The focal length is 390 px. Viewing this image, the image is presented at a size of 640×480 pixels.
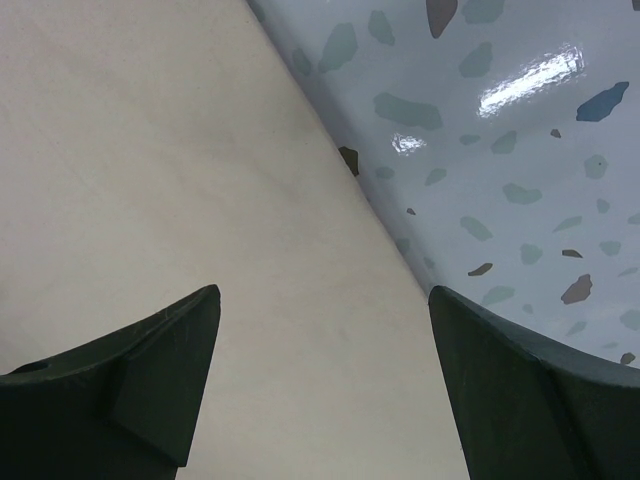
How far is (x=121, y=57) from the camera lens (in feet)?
0.586

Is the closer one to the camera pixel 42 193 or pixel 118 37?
pixel 118 37

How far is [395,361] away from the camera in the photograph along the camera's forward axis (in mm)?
273

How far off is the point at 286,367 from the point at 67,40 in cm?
24.0

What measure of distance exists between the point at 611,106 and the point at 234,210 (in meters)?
0.182

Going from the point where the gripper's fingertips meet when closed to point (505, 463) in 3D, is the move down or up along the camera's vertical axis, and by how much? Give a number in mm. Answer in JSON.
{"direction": "down", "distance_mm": 30}

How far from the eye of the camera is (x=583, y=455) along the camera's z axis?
2.50 inches

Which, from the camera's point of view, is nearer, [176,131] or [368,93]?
[368,93]

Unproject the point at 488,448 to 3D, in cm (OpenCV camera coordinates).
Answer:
(3.9, 5.0, 9.5)

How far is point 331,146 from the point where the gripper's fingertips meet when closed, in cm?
7.2

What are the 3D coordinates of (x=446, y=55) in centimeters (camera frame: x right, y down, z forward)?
(4.8, -7.7, 15.8)

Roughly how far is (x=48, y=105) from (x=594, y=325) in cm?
32.3

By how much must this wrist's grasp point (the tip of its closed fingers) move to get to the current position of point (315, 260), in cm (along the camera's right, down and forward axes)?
(-0.6, -1.0, 8.1)

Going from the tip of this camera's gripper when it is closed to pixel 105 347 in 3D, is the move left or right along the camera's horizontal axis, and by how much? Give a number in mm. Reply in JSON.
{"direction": "left", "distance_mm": 48}

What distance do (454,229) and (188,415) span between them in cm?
15.3

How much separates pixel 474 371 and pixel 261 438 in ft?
1.083

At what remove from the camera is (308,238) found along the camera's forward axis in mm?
222

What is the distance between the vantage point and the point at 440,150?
0.183 metres

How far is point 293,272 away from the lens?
24.0cm

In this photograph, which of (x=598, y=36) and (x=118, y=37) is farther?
(x=118, y=37)

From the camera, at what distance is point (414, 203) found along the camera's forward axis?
0.660 feet

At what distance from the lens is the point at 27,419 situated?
54 mm

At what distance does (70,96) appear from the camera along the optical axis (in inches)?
7.68

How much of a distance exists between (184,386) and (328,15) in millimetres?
147

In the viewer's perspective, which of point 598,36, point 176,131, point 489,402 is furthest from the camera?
point 176,131

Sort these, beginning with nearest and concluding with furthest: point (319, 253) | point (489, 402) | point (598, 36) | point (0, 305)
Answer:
point (489, 402) → point (598, 36) → point (319, 253) → point (0, 305)

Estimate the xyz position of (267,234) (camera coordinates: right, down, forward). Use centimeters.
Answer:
(-3.5, -0.7, 22.6)
